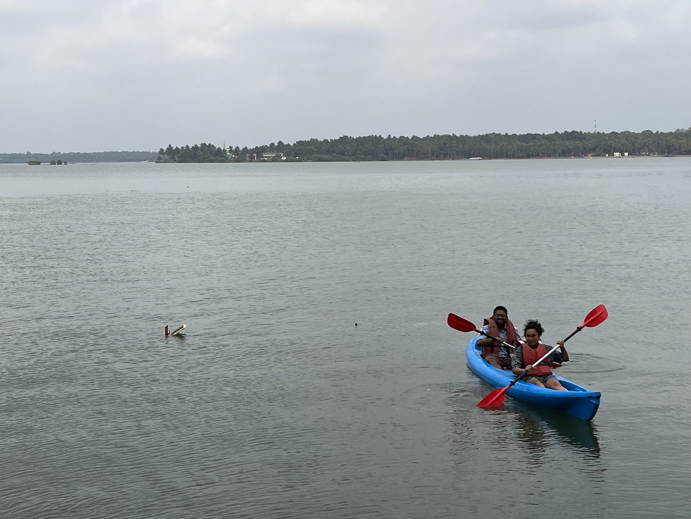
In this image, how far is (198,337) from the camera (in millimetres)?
17219

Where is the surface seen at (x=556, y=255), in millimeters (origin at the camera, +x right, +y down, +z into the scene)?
(7883, -155, 28641)

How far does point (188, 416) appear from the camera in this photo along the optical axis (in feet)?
41.0

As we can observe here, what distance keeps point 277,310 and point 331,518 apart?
1081 centimetres

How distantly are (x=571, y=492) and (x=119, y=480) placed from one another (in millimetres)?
5943

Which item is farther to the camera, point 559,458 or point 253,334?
point 253,334

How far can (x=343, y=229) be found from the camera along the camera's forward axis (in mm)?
40312

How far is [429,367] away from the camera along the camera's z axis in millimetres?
14930

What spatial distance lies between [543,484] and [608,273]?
1583 centimetres

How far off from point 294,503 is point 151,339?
8.49 meters

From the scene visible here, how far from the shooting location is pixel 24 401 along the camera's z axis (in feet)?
43.1

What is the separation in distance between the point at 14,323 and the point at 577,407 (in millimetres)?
13363

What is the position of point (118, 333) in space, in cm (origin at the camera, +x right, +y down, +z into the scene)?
(-523, 171, 1766)

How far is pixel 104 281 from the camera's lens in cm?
2455

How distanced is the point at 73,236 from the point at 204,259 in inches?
460

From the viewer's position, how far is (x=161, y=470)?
10.5m

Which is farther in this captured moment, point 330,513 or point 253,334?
point 253,334

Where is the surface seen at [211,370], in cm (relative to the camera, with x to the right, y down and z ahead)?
(-259, 215, 1484)

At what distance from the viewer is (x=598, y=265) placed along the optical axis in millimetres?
26328

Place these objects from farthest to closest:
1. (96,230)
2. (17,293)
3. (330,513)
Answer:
(96,230)
(17,293)
(330,513)

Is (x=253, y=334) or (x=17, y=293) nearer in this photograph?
(x=253, y=334)

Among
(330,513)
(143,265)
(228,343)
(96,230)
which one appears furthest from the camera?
(96,230)

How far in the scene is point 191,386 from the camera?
45.8 ft
